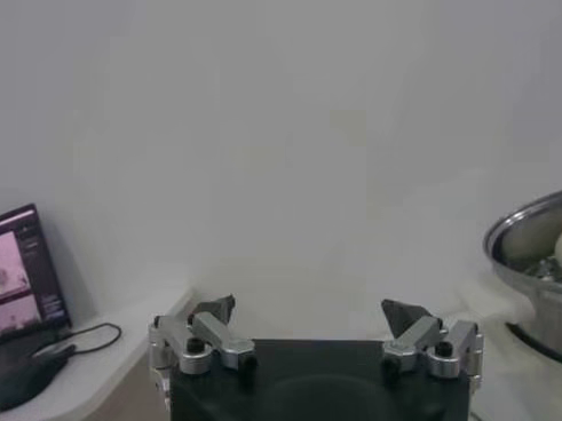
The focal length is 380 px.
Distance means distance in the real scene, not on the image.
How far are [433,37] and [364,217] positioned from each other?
319mm

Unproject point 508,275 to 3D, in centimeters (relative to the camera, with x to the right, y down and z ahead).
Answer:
(20.9, 5.9, 33.6)

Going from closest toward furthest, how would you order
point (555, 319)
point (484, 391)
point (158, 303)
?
point (555, 319) < point (484, 391) < point (158, 303)

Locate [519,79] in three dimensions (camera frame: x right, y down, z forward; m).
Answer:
(0.385, -0.212, 0.590)

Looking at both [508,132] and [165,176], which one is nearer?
[508,132]

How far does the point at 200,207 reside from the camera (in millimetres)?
720

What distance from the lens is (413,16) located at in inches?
23.57

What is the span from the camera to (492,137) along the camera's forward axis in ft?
2.02

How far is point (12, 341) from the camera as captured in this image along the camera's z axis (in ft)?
2.54

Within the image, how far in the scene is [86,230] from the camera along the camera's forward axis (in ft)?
2.51

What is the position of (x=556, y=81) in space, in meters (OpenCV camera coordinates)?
(0.441, -0.206, 0.581)

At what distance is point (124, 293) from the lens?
77.4 centimetres

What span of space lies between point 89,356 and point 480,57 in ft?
2.50

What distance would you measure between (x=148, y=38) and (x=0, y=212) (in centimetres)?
47.2

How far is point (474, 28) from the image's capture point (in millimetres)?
586

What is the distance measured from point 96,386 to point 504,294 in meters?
0.46

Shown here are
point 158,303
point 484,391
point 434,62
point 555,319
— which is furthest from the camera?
point 158,303

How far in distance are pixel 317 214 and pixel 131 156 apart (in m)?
0.37

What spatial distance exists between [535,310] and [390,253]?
0.37 metres

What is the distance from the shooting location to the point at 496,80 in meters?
0.60

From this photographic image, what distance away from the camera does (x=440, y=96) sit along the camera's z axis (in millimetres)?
616

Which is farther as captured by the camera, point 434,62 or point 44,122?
point 44,122
